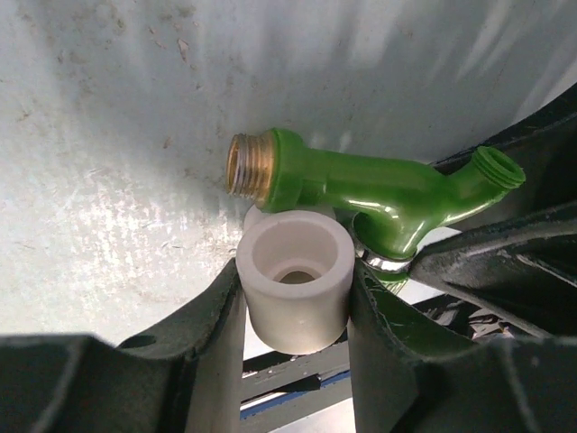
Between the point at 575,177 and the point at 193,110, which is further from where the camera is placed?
the point at 575,177

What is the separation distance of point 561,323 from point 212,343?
0.13 meters

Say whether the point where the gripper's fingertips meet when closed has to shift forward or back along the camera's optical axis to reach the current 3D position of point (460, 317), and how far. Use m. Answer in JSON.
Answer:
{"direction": "forward", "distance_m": 0.179}

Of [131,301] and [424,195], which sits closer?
[424,195]

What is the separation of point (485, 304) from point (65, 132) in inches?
5.79

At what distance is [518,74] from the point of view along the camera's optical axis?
16.1 centimetres

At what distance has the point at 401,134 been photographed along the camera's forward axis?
0.521 feet

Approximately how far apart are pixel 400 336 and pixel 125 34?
94mm

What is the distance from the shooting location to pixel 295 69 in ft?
0.40

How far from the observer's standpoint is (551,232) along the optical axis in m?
0.12

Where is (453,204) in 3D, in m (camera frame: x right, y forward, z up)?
(0.060, 0.138, 0.004)

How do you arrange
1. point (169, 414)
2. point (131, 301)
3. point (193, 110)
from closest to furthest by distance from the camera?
point (169, 414), point (193, 110), point (131, 301)

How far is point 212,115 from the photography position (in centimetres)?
12.0

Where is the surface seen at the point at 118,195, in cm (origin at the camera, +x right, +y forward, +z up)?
(-5.4, 12.6, 0.7)

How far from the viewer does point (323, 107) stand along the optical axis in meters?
0.13

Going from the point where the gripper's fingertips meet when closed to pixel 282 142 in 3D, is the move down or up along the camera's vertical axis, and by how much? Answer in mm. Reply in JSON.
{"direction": "up", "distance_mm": 40}

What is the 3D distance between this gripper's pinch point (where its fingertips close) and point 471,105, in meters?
0.10

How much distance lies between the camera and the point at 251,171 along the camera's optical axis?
0.12 meters

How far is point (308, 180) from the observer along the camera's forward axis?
12.1 cm

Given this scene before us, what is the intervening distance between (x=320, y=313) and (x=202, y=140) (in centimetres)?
6.5

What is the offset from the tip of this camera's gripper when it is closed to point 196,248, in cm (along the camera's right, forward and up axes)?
(-4.2, 0.7, 0.5)

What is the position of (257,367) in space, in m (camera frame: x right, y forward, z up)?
(-0.020, 0.250, -0.097)

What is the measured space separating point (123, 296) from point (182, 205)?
0.165 feet

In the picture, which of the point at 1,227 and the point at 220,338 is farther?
the point at 1,227

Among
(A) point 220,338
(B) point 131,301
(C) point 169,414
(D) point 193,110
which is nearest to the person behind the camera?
(C) point 169,414

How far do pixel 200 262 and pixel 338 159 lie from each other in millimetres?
75

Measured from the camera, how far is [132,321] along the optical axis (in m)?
0.17
